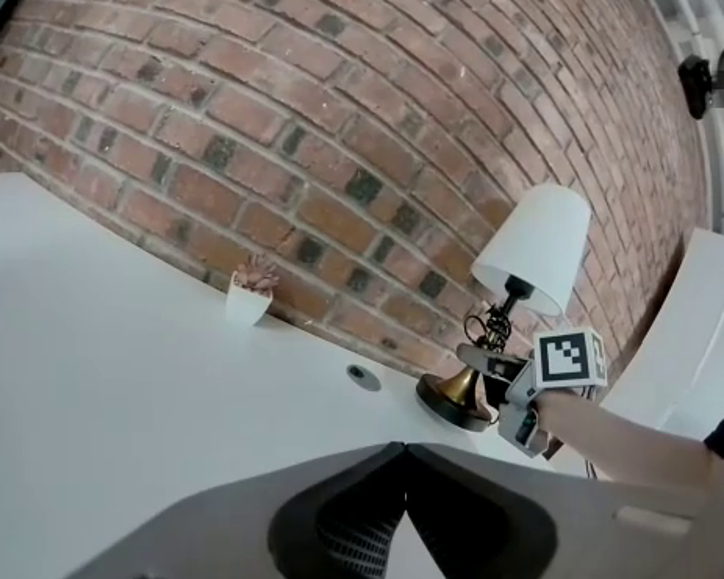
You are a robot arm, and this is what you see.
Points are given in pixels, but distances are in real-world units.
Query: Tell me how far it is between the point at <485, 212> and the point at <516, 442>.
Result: About 36.0 cm
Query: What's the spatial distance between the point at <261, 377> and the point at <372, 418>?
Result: About 13.5 cm
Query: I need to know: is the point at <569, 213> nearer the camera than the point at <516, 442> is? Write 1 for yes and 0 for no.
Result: 0
